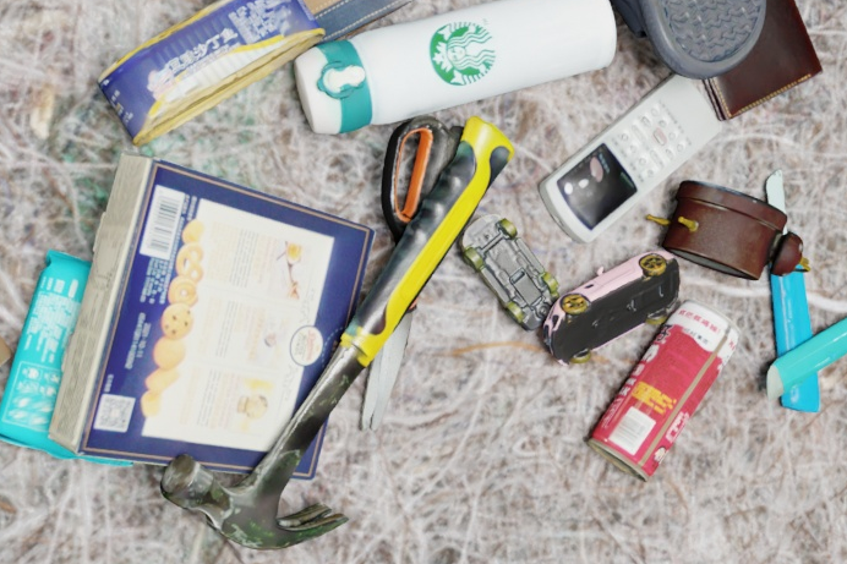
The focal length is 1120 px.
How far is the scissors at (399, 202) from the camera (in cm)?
80.2
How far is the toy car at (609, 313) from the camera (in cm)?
82.7
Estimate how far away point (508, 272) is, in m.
0.795
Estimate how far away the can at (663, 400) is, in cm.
83.6
